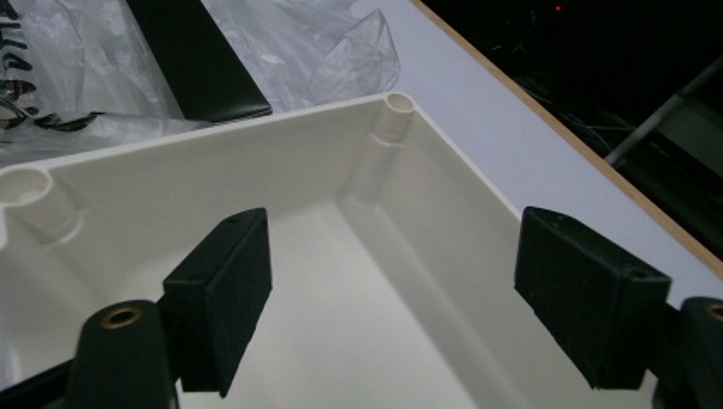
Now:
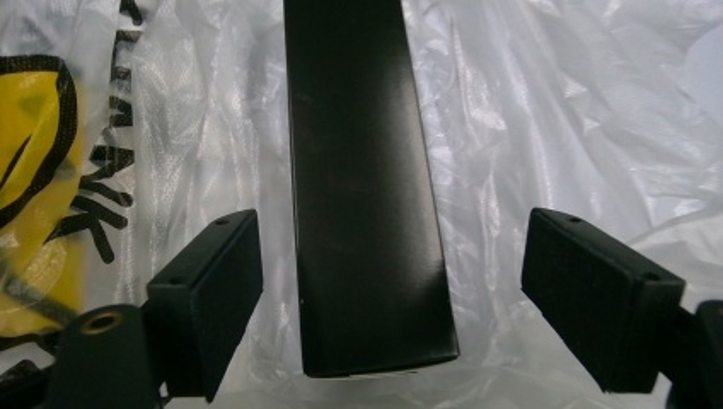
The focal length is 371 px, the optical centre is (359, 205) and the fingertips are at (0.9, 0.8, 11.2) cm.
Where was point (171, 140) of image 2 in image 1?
[64, 63]
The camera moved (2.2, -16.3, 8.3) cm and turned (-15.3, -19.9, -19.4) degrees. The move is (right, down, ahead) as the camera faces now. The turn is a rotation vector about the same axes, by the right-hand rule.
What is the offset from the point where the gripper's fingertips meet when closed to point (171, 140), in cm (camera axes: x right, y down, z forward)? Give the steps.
Match in image 1: (64, 63)
Lens distortion: small
Corrected for the turn = (64, 63) rotated by (15.3, 19.9, 19.4) degrees = (277, -101)
Parallax in y = -101 - 140 = -241 px
Pixels from centre = -101 - 205 = -306 px
Depth = (focal length × move down - pixels from centre × move ahead) / parallax = (371 × (-16.3) - (-306) × 8.3) / (-241) = (-6047.3 - (-2539.8)) / (-241) = -3507.5 / (-241) = 14.6 cm
Right of the camera = (x - centre x) × depth / focal length = (171 - 359) × 14.6 / 371 = -7.4 cm
Down from the camera = (y - centre y) × depth / focal length = (140 - 205) × 14.6 / 371 = -2.6 cm
From the fingertips = (right, down, depth) - fingertips = (-7.4, -2.6, 14.6) - (0.9, 0.8, 11.2) = (-8.3, -3.4, 3.4) cm
Between the fingers? no
